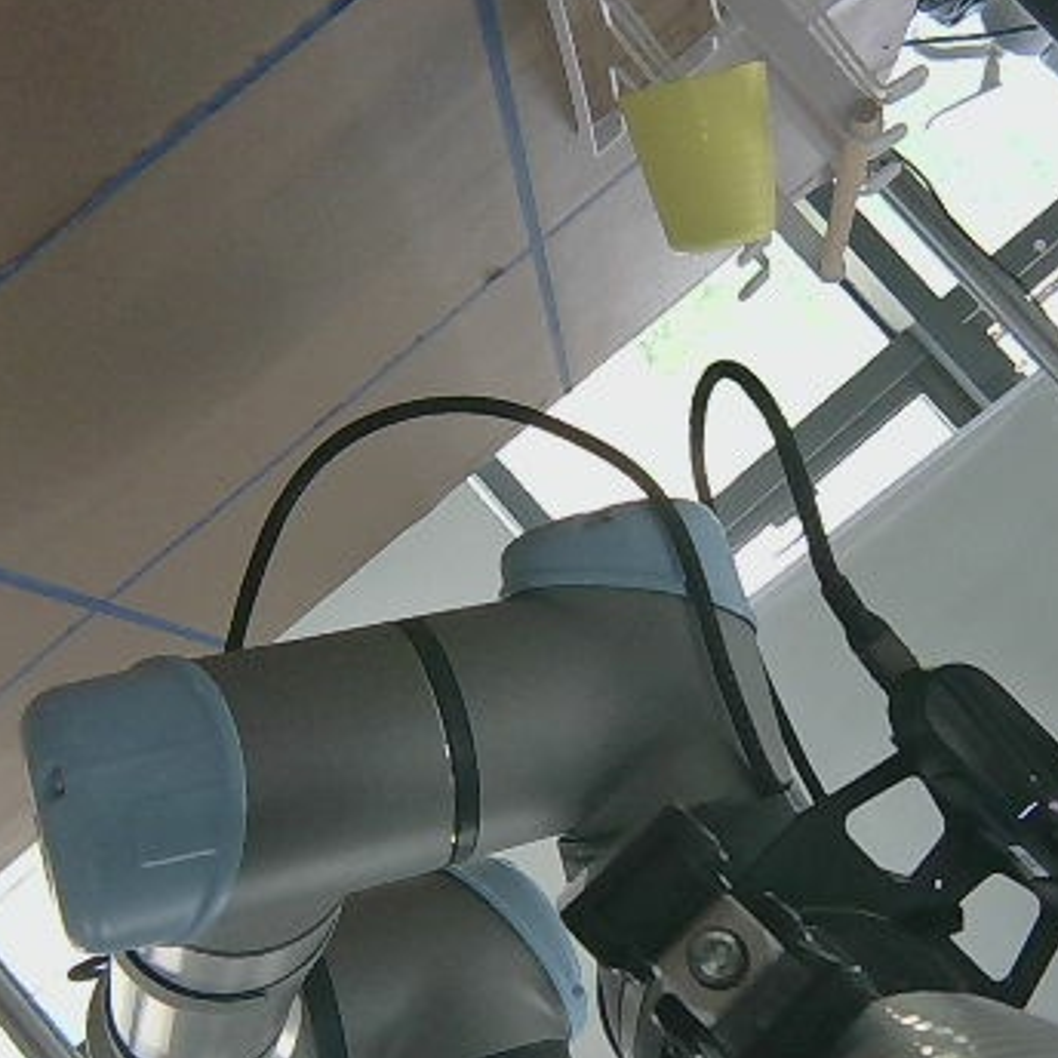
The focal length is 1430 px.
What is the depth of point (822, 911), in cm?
36.8
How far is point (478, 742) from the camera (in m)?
0.433
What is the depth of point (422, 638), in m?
0.443
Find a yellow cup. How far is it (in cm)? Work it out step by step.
Position in the image: (702, 136)
Edge pixels: (691, 79), (732, 243)
Span in the image = √((732 − 691)² + (243 − 79)²) = 169 px
Actual span ≈ 8.0 cm
Depth = focal length × actual span ÷ span in the image = 1430 × 8.0 ÷ 169 = 67.7 cm
